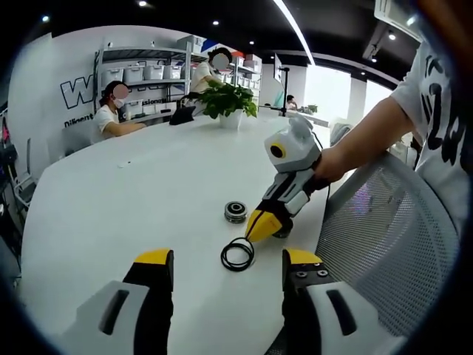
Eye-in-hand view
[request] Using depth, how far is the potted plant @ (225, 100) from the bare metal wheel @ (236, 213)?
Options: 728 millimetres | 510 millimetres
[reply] 728 millimetres
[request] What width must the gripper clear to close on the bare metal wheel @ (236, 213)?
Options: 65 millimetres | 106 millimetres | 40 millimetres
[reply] 40 millimetres
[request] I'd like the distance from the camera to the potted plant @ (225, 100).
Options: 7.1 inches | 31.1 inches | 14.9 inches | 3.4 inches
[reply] 31.1 inches
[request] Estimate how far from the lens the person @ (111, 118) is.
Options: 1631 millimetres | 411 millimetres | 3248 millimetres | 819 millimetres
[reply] 819 millimetres
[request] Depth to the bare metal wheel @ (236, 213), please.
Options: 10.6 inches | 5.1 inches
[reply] 10.6 inches
